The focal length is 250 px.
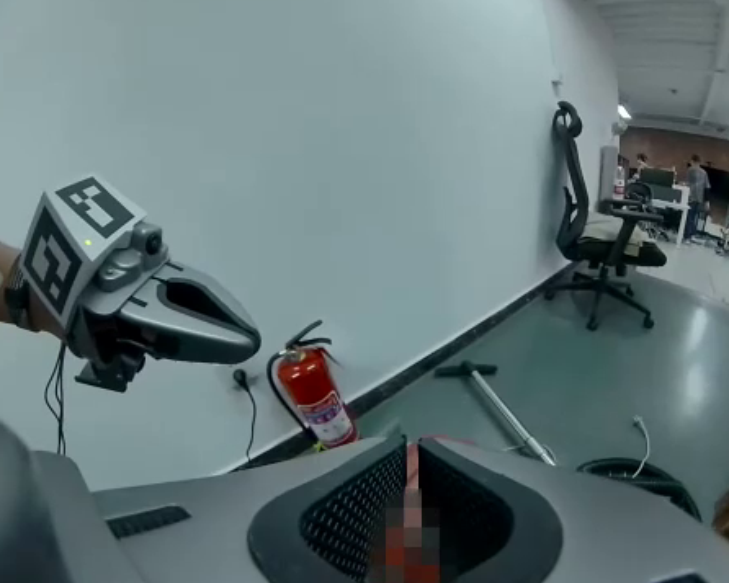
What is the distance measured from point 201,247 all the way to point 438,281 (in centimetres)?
74.2

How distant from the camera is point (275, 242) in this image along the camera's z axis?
0.599 meters

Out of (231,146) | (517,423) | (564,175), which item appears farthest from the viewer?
(564,175)

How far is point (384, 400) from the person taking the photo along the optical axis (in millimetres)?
912

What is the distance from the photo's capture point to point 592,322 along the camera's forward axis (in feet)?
3.098

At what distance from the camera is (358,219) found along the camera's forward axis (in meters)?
0.682

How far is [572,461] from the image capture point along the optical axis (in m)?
0.481

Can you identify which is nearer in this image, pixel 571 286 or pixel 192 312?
pixel 192 312

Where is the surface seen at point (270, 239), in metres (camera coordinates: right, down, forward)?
(-0.227, -0.126, 0.591)

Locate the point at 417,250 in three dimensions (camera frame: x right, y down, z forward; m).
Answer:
(0.173, -0.138, 0.803)

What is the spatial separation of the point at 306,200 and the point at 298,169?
7.6 centimetres

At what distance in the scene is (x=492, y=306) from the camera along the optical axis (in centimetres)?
111.5

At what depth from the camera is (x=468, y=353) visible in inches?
41.38

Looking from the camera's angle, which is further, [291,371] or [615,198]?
[615,198]

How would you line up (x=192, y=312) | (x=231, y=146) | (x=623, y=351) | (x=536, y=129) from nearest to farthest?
(x=192, y=312), (x=231, y=146), (x=623, y=351), (x=536, y=129)

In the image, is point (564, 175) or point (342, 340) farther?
point (564, 175)

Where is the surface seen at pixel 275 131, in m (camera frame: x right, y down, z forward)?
(-0.212, -0.366, 0.520)

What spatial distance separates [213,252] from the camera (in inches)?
21.14

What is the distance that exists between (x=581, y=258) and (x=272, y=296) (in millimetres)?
1438

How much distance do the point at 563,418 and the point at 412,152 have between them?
1029 mm

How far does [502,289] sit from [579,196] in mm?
615

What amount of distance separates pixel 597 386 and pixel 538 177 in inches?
40.90

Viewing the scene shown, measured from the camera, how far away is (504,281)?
1.107 meters
